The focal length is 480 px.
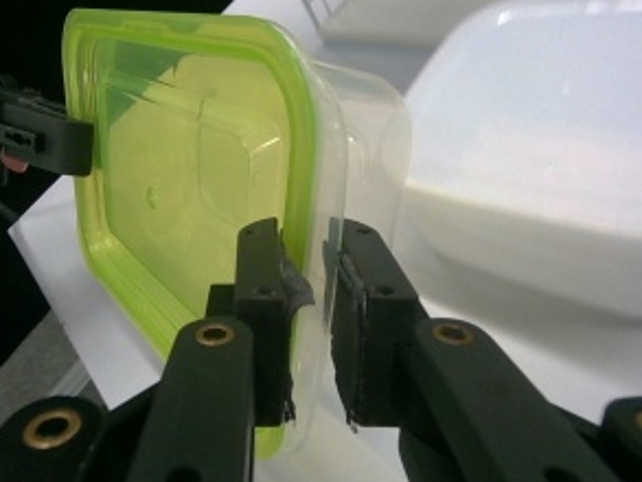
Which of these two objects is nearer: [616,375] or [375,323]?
[375,323]

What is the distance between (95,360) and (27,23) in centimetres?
93.0

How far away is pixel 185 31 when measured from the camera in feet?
0.390

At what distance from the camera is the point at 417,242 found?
0.825 feet

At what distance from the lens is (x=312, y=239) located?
0.090m

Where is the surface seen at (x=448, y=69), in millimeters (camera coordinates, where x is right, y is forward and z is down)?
(54, 212, -75)

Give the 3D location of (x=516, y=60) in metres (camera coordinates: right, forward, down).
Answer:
(0.077, 0.198, -0.072)

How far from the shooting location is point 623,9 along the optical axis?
18.8cm

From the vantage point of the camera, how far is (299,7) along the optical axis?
45.1 centimetres

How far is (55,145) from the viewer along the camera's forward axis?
0.182 metres

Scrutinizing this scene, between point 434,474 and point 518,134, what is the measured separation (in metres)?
0.142

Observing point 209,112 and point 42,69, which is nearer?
point 209,112

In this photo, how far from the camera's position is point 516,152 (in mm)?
173

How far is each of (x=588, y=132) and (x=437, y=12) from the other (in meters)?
0.201

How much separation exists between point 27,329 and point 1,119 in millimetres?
1264

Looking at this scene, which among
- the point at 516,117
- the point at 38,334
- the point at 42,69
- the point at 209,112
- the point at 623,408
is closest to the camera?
the point at 623,408

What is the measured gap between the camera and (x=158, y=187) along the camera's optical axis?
0.593 feet

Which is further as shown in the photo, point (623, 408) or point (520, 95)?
point (520, 95)

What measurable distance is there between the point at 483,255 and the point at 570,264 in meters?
0.036

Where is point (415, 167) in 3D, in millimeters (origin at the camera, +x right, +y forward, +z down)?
(36, 190, -29)

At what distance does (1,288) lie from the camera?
112.0cm

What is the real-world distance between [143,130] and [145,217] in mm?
37

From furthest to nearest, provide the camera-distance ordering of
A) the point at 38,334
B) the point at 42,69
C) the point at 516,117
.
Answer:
the point at 38,334
the point at 42,69
the point at 516,117
